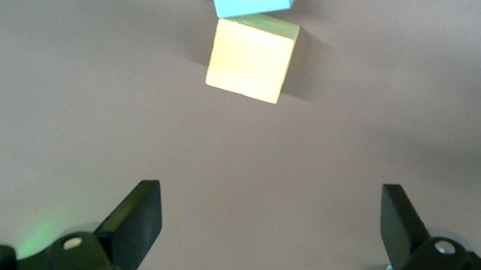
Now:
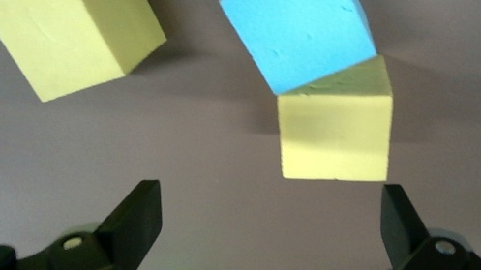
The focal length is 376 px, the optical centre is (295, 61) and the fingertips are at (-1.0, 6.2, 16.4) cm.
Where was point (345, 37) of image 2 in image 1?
out of view
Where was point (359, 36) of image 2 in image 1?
out of view
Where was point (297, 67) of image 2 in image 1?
[237, 2]
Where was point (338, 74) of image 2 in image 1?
[264, 23]
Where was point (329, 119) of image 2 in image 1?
[249, 46]
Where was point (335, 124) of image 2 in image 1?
[252, 52]
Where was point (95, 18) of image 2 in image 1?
out of view
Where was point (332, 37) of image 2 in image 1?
out of view
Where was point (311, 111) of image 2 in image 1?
[238, 37]
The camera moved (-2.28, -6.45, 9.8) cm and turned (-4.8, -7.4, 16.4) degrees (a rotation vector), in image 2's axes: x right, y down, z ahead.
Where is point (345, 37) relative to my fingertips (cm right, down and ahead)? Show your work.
In image 1: out of view, so can't triangulate
Estimated depth: about 18.6 cm
Right of the camera = (x - centre x) * depth / focal length = (345 - 295) * 18.6 / 376 = 2.5 cm
Down from the camera = (y - centre y) * depth / focal length = (37 - 61) * 18.6 / 376 = -1.2 cm
Offset = (right, down, depth) - fingertips = (2.5, -1.2, 18.6) - (-1.0, 6.2, 16.4) = (3.5, -7.4, 2.2) cm
Is that point where the fingertips would close? no
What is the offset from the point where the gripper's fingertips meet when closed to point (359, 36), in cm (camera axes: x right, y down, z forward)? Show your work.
In image 1: out of view, so can't triangulate
Estimated depth: about 18.5 cm
Right of the camera = (x - centre x) * depth / focal length = (359 - 295) * 18.5 / 376 = 3.1 cm
Down from the camera = (y - centre y) * depth / focal length = (36 - 61) * 18.5 / 376 = -1.2 cm
Offset = (right, down, depth) - fingertips = (3.1, -1.2, 18.5) - (-1.0, 6.2, 16.4) = (4.1, -7.4, 2.1) cm
Is that point where the fingertips would close? no
